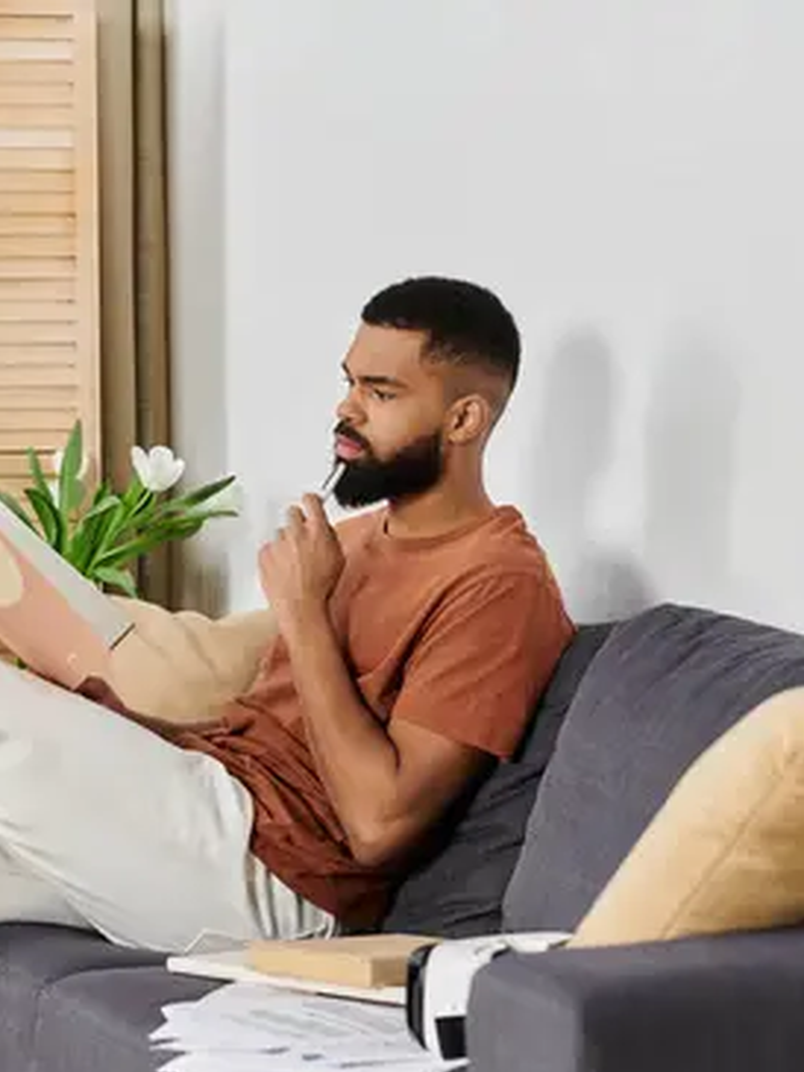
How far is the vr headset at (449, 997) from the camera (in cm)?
183.3
